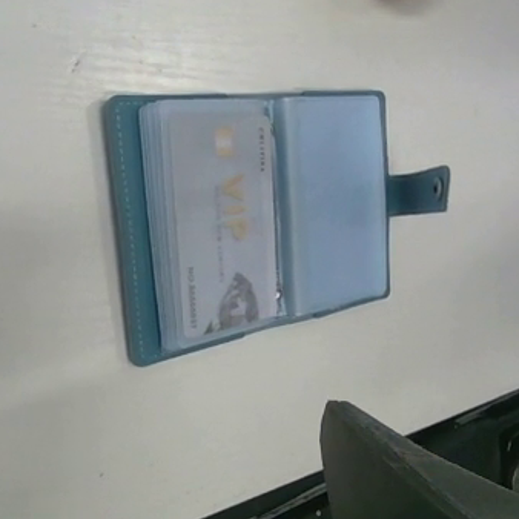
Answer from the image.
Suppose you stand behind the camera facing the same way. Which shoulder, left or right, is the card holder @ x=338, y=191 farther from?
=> left
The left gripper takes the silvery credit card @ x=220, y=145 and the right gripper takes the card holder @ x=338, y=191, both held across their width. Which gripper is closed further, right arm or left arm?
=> left arm
